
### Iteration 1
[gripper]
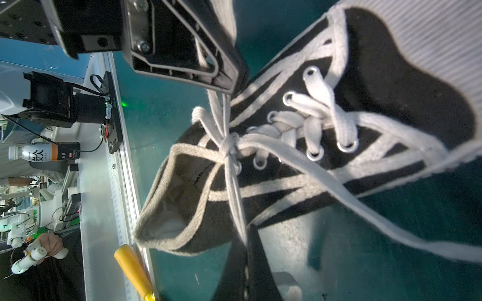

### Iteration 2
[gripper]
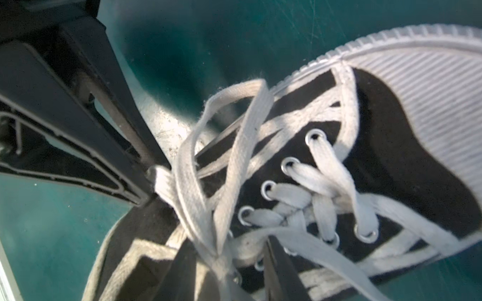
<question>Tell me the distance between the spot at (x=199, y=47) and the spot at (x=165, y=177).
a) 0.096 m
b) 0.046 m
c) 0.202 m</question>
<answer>a</answer>
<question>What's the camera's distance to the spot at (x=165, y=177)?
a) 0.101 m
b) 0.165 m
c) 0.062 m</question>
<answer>a</answer>
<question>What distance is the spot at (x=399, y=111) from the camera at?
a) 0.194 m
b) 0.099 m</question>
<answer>b</answer>
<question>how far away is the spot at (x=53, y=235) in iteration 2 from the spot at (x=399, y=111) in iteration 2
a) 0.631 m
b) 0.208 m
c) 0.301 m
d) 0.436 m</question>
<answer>c</answer>
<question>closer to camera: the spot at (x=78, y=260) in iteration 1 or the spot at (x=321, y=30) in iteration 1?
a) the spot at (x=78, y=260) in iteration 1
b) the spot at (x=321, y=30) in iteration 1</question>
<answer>b</answer>
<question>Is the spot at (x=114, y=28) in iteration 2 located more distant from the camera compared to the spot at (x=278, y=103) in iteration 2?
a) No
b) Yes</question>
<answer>b</answer>
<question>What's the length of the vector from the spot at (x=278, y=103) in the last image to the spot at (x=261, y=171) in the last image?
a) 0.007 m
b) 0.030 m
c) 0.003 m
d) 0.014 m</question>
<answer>b</answer>
